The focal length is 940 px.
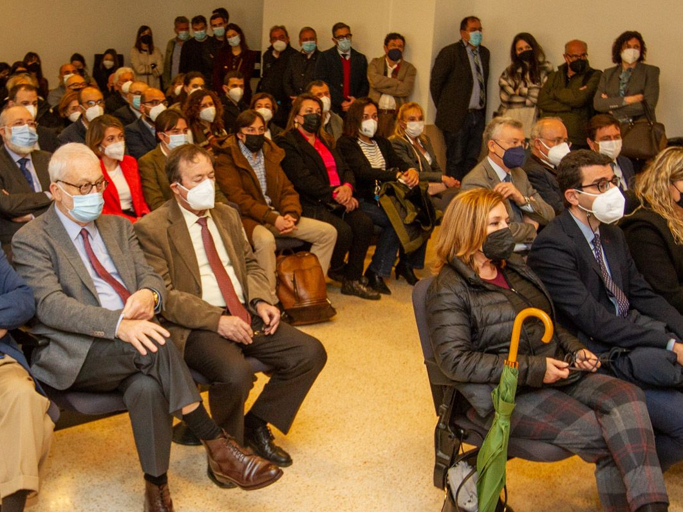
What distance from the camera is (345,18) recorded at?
963 cm

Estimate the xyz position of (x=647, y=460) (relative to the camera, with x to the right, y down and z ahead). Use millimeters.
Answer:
(895, 603, 2879)

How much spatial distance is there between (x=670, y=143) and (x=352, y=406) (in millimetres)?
4506

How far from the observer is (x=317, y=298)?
17.0ft

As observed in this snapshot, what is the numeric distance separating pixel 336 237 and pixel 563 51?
407 cm

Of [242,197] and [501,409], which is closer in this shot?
[501,409]

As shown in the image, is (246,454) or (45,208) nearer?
(246,454)

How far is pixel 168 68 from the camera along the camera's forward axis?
39.4 feet

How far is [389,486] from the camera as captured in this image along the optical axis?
11.4 ft

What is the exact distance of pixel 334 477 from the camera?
3503 millimetres

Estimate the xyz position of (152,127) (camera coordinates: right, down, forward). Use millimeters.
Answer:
(-1200, -819, 5902)

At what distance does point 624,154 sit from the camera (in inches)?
295

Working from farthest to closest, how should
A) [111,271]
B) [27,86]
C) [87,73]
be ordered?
[87,73] > [27,86] > [111,271]

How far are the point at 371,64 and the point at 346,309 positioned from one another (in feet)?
13.7

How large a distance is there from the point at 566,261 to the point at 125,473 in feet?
5.81

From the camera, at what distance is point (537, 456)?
296cm

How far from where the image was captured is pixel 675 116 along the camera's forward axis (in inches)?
318

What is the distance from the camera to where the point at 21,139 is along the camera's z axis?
15.0 feet

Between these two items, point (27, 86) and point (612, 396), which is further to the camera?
point (27, 86)

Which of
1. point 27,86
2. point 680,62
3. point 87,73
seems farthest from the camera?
point 87,73

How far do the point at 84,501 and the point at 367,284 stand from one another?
3.04 meters

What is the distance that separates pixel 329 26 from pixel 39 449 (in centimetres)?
774

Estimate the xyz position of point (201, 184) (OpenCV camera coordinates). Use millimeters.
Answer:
(-540, -274, 3581)
